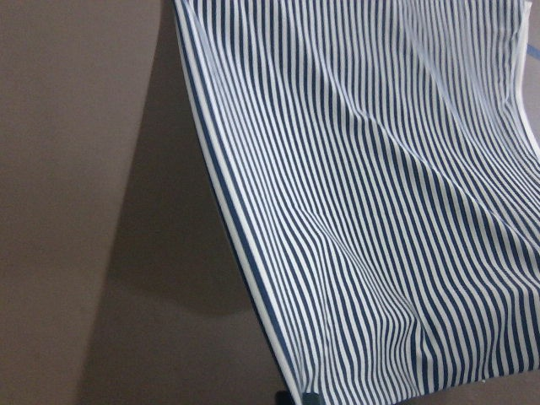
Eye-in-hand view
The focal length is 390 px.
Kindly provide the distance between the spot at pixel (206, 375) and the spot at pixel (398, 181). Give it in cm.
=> 18.6 cm
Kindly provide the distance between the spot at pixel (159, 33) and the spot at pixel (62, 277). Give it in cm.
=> 15.3 cm
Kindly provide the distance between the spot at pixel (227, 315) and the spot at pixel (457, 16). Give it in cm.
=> 31.4 cm
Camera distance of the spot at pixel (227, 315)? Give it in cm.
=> 24.7 cm
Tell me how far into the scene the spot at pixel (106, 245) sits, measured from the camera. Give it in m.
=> 0.222 m
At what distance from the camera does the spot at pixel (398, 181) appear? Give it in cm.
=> 28.7 cm
